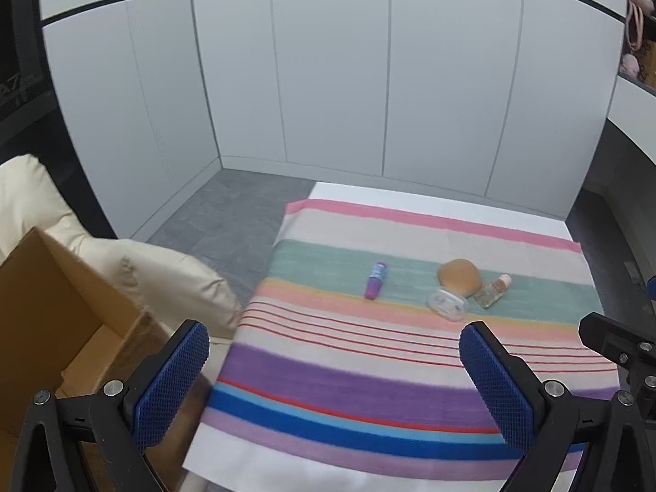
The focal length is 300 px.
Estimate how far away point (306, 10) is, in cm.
90.1
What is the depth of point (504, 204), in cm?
117.0
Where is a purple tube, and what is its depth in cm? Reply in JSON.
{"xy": [374, 280], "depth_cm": 39.7}
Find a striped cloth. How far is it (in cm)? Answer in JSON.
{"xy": [383, 376], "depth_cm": 31.1}
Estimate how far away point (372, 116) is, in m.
1.134
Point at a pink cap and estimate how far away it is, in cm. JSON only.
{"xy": [506, 279], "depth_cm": 37.5}
